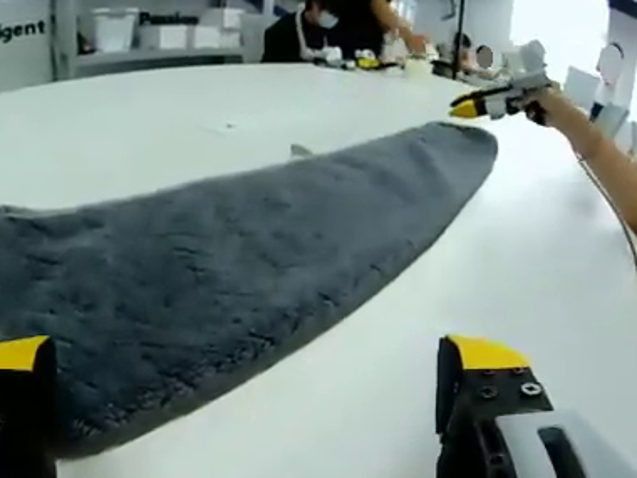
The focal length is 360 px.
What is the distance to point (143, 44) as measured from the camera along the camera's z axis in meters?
1.96

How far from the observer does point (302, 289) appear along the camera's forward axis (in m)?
0.21

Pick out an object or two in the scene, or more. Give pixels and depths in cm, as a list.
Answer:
- white desk (207,129): 45.8 cm
- towel (238,272): 20.6 cm
- worktop (372,457): 13.9 cm

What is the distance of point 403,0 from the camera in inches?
162.57

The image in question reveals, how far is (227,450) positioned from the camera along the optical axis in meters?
0.13

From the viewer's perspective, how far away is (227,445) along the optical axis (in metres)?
0.13

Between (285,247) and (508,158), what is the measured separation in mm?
540

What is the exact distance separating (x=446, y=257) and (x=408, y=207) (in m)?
0.06

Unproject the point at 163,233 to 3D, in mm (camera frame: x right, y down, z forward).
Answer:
(-100, -2, 215)

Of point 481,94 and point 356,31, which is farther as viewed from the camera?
point 356,31

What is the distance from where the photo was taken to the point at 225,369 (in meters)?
0.16

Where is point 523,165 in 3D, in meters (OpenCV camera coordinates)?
(0.388, -0.117, 0.572)

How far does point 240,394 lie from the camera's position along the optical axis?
15.6 cm

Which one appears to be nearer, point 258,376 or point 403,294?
point 258,376

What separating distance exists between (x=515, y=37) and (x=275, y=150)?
6.48 metres

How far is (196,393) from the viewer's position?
0.473ft

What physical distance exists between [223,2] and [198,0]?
26.0 cm

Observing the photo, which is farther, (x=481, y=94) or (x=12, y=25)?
(x=12, y=25)
